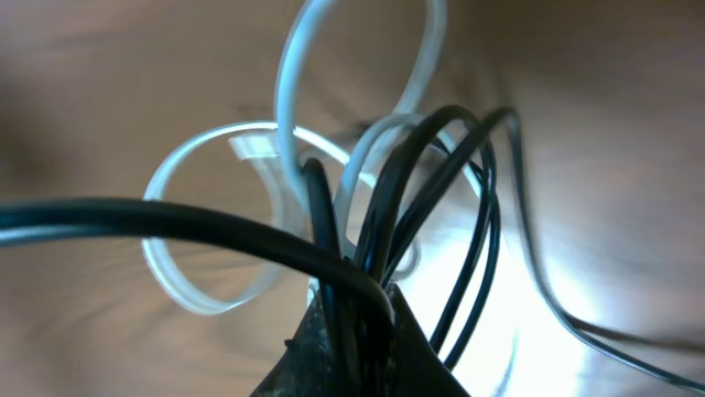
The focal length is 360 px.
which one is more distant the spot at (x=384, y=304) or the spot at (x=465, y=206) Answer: spot at (x=465, y=206)
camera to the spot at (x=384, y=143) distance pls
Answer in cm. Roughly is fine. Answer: 18
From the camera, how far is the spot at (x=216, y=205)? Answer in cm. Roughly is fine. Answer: 23
